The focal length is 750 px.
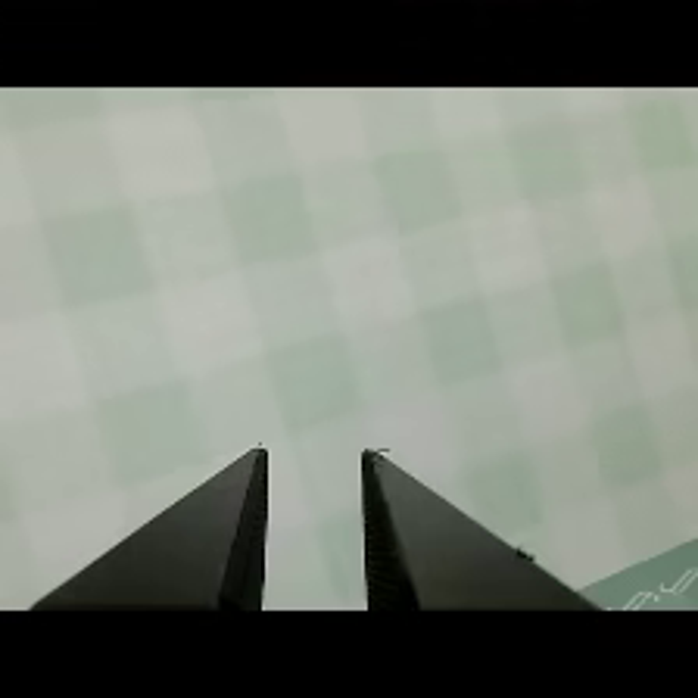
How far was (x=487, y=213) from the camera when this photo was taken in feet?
1.252

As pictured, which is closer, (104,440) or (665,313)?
(104,440)

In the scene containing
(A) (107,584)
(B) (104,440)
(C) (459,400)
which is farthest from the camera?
(C) (459,400)

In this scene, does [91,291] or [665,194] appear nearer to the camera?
[91,291]

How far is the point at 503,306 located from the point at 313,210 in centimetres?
10.9

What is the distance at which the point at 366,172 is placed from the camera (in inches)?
14.24

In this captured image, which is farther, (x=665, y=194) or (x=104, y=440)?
(x=665, y=194)

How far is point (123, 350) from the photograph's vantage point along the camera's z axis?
0.319 m

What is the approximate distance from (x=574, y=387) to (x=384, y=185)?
0.474ft

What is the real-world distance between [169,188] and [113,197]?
0.081ft

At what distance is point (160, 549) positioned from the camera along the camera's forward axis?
0.081 meters

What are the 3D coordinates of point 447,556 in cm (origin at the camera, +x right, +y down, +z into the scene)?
(1.3, 2.1, 8.0)

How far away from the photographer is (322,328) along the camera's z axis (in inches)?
13.73

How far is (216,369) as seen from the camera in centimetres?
33.1

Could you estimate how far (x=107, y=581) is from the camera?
2.89 inches

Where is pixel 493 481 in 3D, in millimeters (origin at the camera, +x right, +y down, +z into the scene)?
(84, 60, 371)

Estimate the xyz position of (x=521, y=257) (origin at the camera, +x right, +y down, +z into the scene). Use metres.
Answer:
(0.102, -0.054, 0.386)

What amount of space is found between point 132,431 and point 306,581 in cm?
10.3

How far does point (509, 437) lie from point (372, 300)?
99mm

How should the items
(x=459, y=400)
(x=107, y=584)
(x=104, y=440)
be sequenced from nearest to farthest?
(x=107, y=584), (x=104, y=440), (x=459, y=400)

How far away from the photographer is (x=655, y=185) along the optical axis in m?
0.416

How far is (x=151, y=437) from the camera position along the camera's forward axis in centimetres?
32.0

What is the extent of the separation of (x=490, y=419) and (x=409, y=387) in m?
0.046
